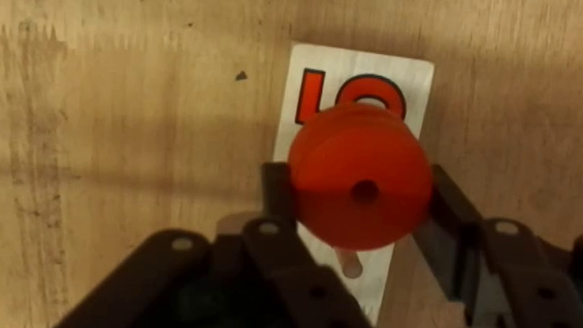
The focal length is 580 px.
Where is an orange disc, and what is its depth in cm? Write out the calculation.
Location: (357, 157)
Endpoints: (294, 187), (429, 163)
Span in the image = sqrt((429 - 294)**2 + (187 - 163)**2) = 137 px
True span ~ 3.5 cm
Distance from the camera = focal length * true span / span in the image = 580 * 3.5 / 137 = 14.8 cm
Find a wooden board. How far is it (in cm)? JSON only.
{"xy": [335, 76], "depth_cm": 22.6}
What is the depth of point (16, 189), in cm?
24.0
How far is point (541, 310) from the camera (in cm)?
9.2
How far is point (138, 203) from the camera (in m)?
0.241
